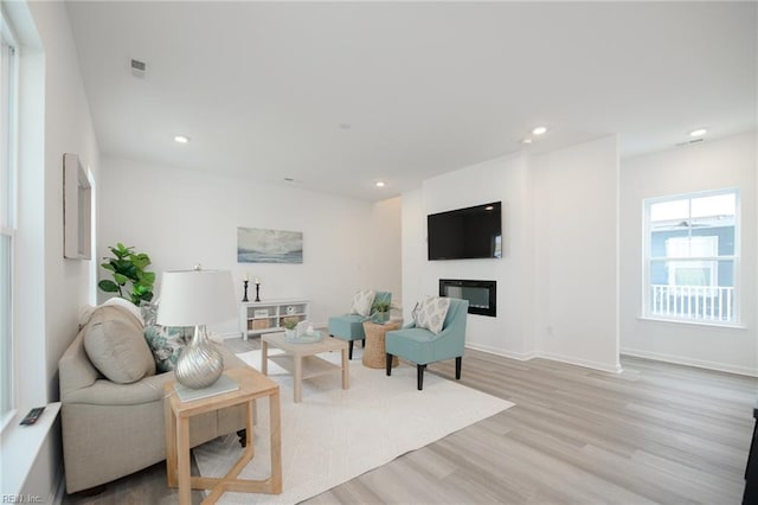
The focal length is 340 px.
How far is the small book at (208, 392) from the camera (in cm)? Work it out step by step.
Edge pixels: (176, 394), (238, 383)
True size parallel to the image plane ≈ 30.8 cm
Apparent size = sqrt((238 - 176)^2 + (394 - 383)^2) = 63 px
Distance from the camera = focal length * true size / apparent size = 340 * 30.8 / 63 = 166.2 cm
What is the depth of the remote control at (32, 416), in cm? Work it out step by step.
Edge pixels: (42, 406), (25, 426)
True size parallel to the image plane ≈ 11.6 cm
Apparent size = sqrt((42 - 25)^2 + (426 - 406)^2) = 26 px
Distance from the camera = focal length * true size / apparent size = 340 * 11.6 / 26 = 151.7 cm
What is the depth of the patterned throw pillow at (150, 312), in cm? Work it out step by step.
Edge pixels: (148, 301), (148, 326)
True size parallel to the image plane ≈ 20.9 cm
Apparent size = 326 - 301 = 25 px
Distance from the camera = focal length * true size / apparent size = 340 * 20.9 / 25 = 284.2 cm
